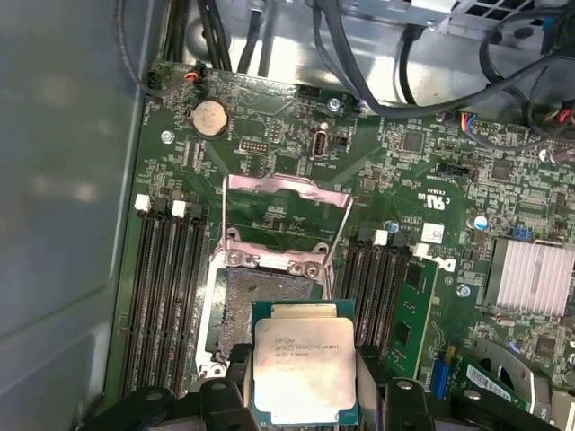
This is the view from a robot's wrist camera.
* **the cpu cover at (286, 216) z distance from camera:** 21.6 centimeters.
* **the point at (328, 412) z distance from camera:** 14.9 centimeters.
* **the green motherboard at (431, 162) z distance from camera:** 21.8 centimeters.
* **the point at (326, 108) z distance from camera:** 21.4 centimeters.
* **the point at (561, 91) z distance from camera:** 22.6 centimeters.
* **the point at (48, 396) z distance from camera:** 16.7 centimeters.
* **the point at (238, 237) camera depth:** 21.5 centimeters.
